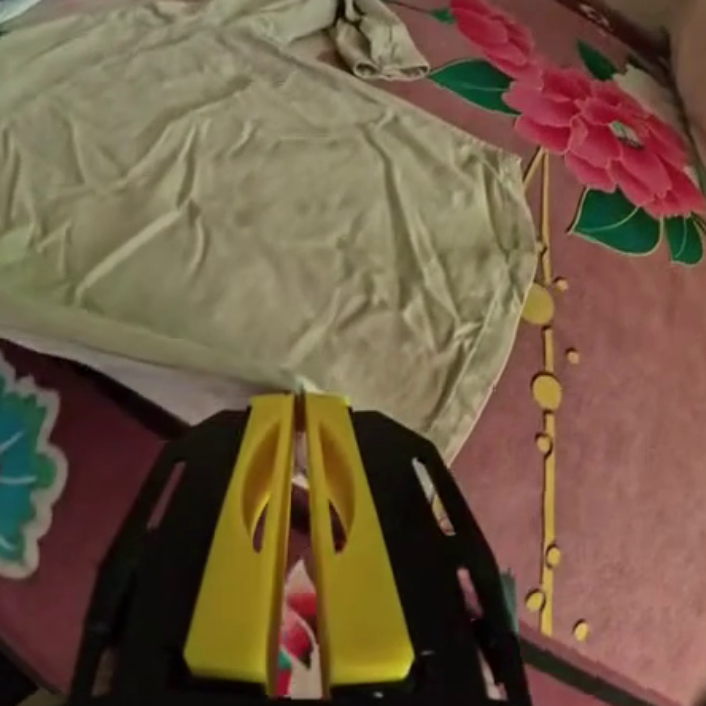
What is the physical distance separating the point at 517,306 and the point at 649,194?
432 millimetres

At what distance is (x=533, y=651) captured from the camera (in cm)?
28.1

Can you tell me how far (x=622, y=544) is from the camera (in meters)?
0.333

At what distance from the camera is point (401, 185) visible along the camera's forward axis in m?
0.446

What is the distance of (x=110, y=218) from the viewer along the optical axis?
0.356 meters

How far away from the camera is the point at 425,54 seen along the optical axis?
0.627 metres

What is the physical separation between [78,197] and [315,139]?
0.248 meters

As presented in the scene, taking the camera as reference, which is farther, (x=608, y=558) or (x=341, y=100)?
(x=341, y=100)

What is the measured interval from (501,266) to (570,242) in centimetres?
14.6

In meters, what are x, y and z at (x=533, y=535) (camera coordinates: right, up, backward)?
(0.147, -0.139, -0.322)

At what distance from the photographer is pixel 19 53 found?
0.459 m

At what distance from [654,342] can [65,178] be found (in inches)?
25.14

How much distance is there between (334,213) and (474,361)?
0.618 feet

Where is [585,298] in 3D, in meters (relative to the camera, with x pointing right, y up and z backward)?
(0.249, 0.063, -0.448)

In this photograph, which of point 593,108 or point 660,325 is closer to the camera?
point 660,325

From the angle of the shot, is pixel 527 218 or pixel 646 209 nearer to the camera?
pixel 527 218

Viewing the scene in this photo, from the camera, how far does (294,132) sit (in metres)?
0.454

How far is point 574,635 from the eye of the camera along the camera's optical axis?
0.959 ft

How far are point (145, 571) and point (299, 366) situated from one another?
0.272m

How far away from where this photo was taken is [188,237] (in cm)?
36.3

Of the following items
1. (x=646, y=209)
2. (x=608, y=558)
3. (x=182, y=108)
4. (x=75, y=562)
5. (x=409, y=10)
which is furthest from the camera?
(x=409, y=10)

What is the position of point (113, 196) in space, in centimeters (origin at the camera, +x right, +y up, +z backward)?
(-21.8, 15.2, -36.8)

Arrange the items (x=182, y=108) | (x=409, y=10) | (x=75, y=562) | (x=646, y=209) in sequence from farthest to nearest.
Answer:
(x=409, y=10), (x=646, y=209), (x=182, y=108), (x=75, y=562)
